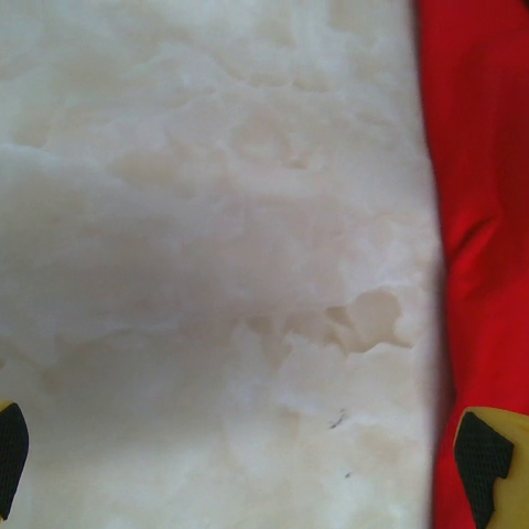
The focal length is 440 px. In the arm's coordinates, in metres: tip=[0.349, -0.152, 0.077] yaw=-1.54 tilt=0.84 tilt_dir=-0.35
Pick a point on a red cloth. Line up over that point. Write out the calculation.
Red cloth: pixel (509, 65)
Spot straight below the gripper: (168, 418)
Gap right in the picture ~ 0.187 m
Gap up in the picture ~ 0.196 m
Picture right, in the arm's axes = (cos(yaw), sin(yaw)) = (cos(-1.54), sin(-1.54)) = (0.031, -1.000)
Picture up, in the arm's axes = (-sin(yaw), cos(yaw)) = (1.000, 0.031)
Move = gap right * picture right + gap up * picture up = 0.187 * (0.031, -1.000) + 0.196 * (1.000, 0.031) = (0.202, -0.181) m
Target = tip + move = (0.349, -0.152) + (0.202, -0.181) = (0.551, -0.333) m
Distance to move = sqrt(0.202**2 + (-0.181)**2) = 0.271 m
Lined up already (within 0.02 m)? 0.271 >= 0.02, so no
